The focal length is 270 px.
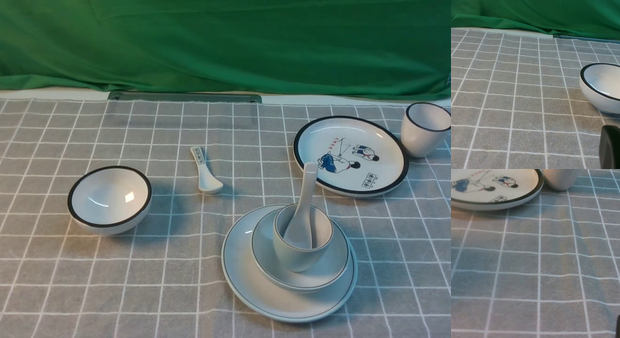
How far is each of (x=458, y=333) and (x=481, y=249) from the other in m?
0.122

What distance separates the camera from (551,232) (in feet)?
1.246

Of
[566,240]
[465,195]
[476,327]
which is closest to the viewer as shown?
[476,327]

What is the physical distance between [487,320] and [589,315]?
0.335 feet

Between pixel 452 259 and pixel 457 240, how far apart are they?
36mm

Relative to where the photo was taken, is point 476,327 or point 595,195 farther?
point 595,195

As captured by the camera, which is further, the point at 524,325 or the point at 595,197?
the point at 595,197

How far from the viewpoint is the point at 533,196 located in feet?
1.362

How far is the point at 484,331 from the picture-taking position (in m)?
0.253

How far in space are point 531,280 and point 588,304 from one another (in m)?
0.070

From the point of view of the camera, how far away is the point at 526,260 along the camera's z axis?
33.1cm

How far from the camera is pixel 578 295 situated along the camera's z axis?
0.290 meters

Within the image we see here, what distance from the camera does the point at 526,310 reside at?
0.272 m

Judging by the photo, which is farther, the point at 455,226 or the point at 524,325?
the point at 455,226

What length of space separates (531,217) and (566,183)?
104mm

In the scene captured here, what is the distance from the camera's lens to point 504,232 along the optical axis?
1.228 ft

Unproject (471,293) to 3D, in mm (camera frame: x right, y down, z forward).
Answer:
(-67, 42, 287)

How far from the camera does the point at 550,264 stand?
1.074 feet

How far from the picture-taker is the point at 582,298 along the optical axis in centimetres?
28.7

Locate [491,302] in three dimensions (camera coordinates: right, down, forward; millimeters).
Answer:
(-45, 51, 279)

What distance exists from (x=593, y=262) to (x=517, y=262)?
94 mm

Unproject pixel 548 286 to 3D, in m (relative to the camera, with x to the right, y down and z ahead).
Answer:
(0.014, 0.037, 0.299)

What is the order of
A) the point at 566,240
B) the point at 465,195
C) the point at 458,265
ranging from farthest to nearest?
the point at 465,195 > the point at 566,240 > the point at 458,265
